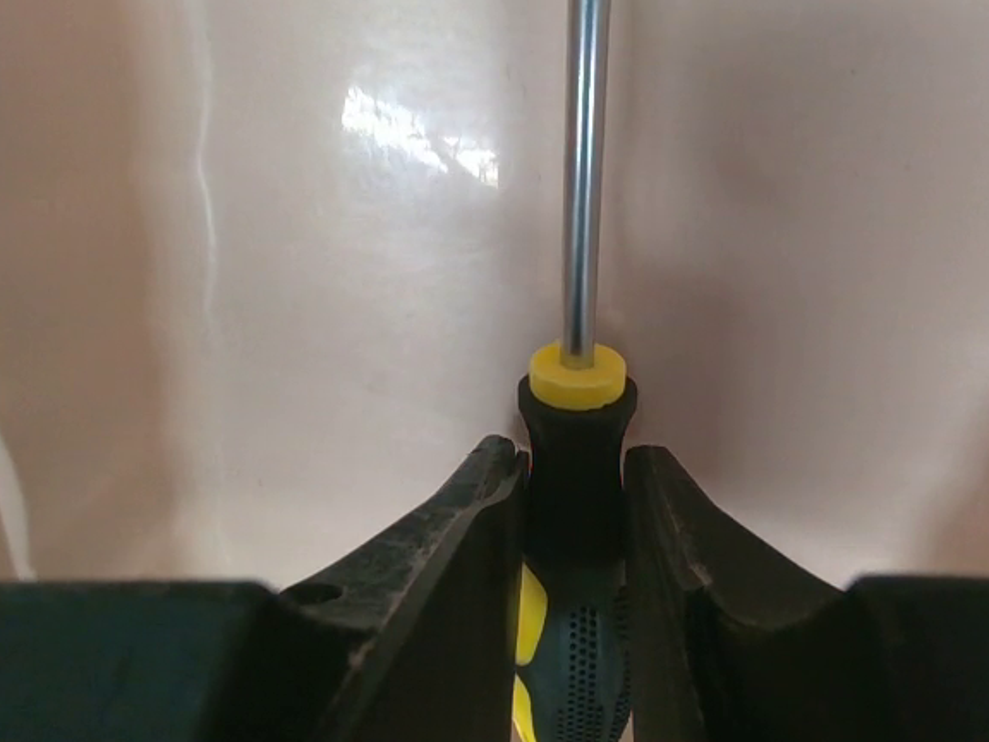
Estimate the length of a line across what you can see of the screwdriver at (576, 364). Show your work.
True size ≈ 1.7 cm
Edge pixels: (531, 364), (626, 365)
Apparent size = √((626 - 531)² + (365 - 364)²) = 95 px
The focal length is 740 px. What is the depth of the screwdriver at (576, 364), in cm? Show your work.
Distance from the camera = focal length × true size / apparent size = 740 × 1.7 / 95 = 13.2 cm
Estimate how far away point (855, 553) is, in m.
0.17
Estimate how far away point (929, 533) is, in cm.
15.8
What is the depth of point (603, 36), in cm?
11.2
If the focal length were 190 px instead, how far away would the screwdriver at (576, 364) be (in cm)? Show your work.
Distance from the camera = focal length × true size / apparent size = 190 × 1.7 / 95 = 3.4 cm
